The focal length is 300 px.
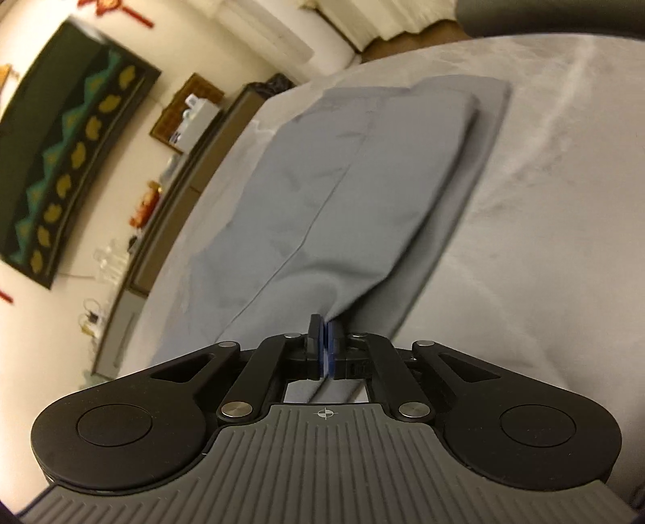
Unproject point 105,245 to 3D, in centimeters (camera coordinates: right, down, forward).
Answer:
(-135.8, -8.0, 144.9)

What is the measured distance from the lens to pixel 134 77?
119.2 cm

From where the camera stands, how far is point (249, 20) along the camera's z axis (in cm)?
122.0

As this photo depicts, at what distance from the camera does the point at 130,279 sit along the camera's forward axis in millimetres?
1282

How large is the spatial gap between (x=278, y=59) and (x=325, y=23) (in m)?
0.36

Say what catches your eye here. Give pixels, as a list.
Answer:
- grey pants [322, 193]
- grey bed [544, 201]

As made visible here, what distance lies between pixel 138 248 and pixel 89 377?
3.934 ft

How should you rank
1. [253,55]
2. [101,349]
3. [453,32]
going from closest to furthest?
[453,32] → [101,349] → [253,55]

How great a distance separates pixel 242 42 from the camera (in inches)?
60.11

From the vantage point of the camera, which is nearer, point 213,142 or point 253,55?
point 213,142

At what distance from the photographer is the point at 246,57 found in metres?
1.59

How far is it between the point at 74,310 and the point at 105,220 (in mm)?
659

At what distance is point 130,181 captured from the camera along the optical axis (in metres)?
1.45

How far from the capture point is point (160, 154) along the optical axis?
150.7 cm

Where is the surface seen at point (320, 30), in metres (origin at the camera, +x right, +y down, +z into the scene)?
(-0.052, -1.327, 1.372)

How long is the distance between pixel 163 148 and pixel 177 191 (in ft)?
1.48

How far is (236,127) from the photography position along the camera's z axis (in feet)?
4.41

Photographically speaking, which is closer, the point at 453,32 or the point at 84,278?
the point at 453,32
